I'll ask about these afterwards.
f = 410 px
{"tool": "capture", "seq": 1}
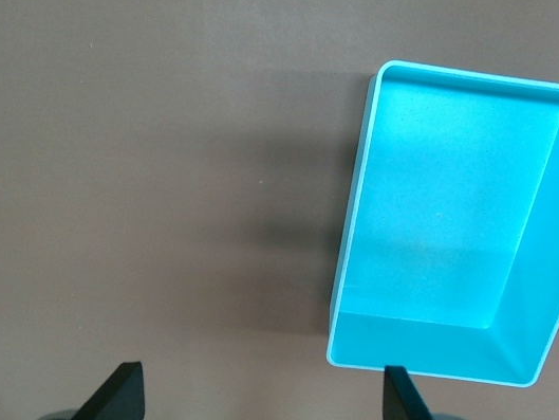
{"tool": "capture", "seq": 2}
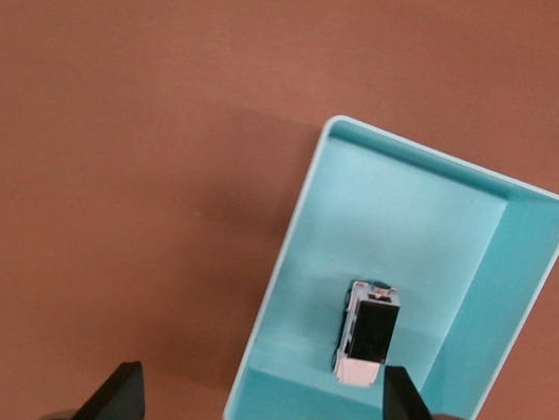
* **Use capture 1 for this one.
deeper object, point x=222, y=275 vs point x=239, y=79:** Point x=222, y=275.
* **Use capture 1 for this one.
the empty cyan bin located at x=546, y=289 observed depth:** 0.432 meters.
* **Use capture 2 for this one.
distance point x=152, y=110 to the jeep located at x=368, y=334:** 0.334 meters.
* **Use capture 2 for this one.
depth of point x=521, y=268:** 0.391 meters.
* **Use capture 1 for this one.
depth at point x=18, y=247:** 0.536 meters.
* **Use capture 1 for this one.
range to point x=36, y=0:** 0.446 meters.
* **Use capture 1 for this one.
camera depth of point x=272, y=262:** 0.522 meters.
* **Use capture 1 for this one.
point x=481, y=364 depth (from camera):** 0.463 meters.
